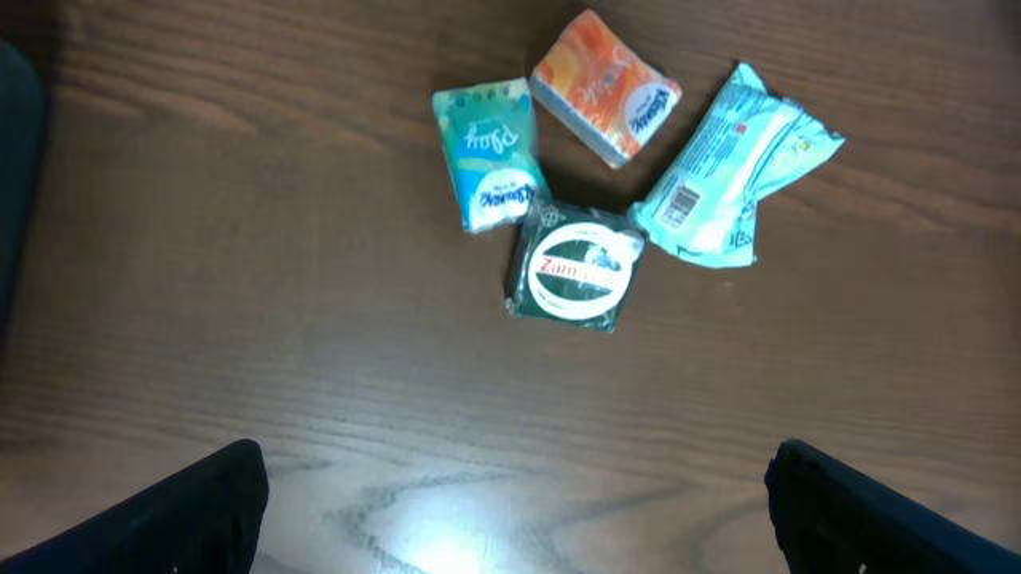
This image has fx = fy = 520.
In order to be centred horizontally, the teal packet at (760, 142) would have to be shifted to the left.
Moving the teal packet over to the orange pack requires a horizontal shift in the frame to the left.
